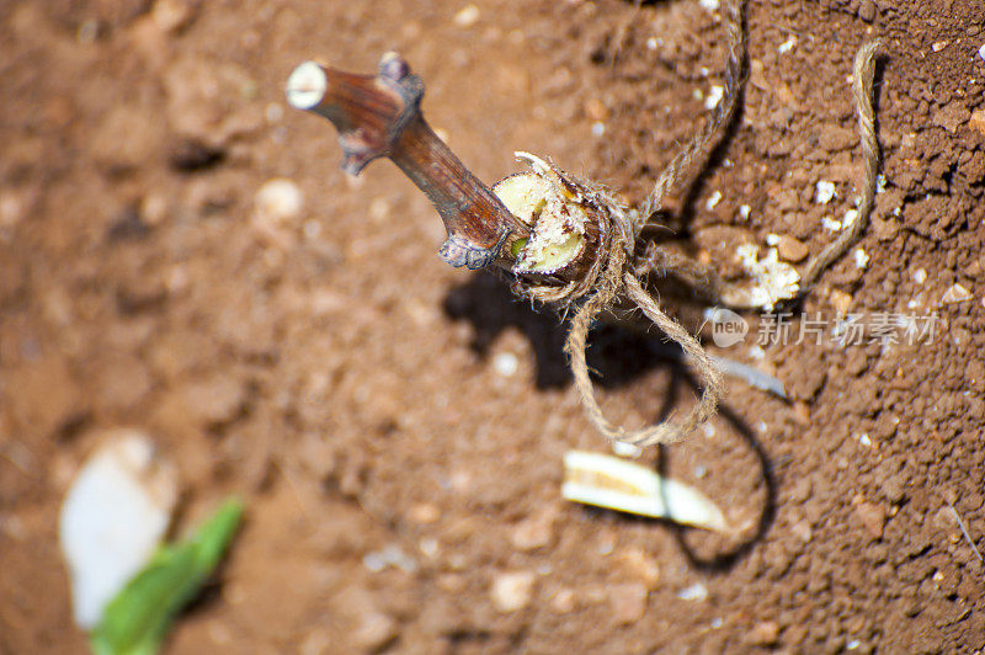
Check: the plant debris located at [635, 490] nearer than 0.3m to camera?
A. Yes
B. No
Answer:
A
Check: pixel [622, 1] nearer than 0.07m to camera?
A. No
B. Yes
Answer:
A
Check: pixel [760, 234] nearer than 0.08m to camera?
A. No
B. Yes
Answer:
A
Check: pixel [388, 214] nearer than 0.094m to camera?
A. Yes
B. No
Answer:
B
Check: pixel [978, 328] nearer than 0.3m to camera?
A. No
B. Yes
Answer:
B
